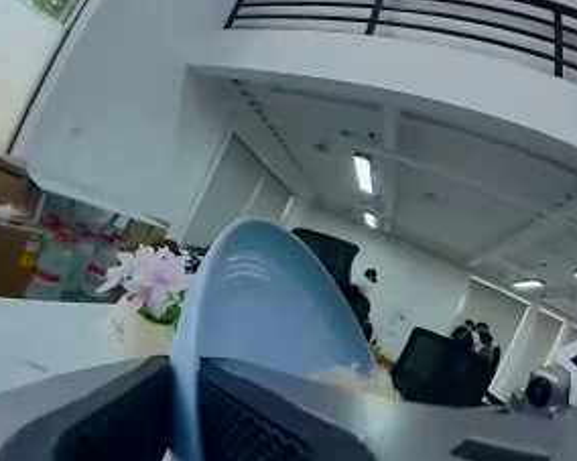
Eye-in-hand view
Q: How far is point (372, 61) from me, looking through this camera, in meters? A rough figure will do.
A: 2.2 metres from the camera.
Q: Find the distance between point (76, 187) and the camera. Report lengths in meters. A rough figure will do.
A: About 2.2 metres from the camera.
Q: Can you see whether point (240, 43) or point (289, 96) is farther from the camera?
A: My answer is point (289, 96).
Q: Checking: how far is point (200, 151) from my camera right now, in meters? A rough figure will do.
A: About 3.4 metres.
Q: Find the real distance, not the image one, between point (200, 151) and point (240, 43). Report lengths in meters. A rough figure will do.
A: They're about 1.3 metres apart.
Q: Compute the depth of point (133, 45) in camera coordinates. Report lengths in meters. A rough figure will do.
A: 2.1 metres or so.
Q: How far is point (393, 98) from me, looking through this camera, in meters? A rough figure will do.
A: Its depth is about 2.3 metres.
